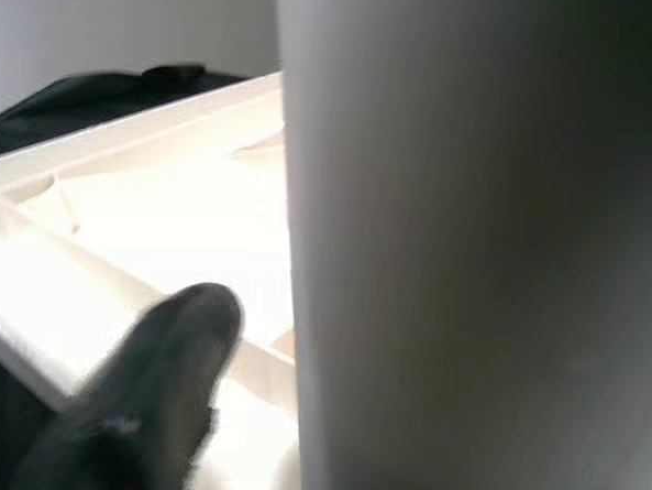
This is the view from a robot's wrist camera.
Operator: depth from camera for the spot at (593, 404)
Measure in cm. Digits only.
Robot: 9
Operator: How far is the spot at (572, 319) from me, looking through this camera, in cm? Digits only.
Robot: 8
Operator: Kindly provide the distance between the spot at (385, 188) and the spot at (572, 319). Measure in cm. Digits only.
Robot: 4
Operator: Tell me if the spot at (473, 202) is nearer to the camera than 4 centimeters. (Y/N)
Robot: N
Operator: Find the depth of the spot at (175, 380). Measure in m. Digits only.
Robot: 0.07
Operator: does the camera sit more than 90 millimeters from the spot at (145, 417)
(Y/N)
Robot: N
